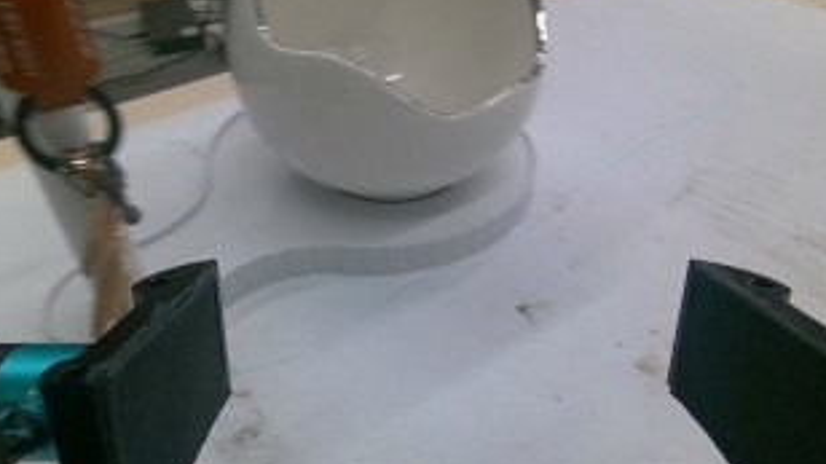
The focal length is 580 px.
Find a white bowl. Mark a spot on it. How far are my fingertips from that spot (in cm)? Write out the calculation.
Where the fingertips would meet: at (446, 325), depth: about 11.4 cm
White bowl: at (390, 52), depth: about 30.7 cm
Forward = object depth - fingertip depth = 30.7 - 11.4 = 19.3 cm
Right of the fingertips: about -1.3 cm
Down from the fingertips: about -13.2 cm
Total distance = sqrt(forward^2 + right^2 + down^2) = sqrt(19.3^2 + (-1.3)^2 + (-13.2)^2) = 23.4 cm
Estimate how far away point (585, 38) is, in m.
0.449
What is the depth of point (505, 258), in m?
0.258
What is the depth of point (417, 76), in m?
0.305
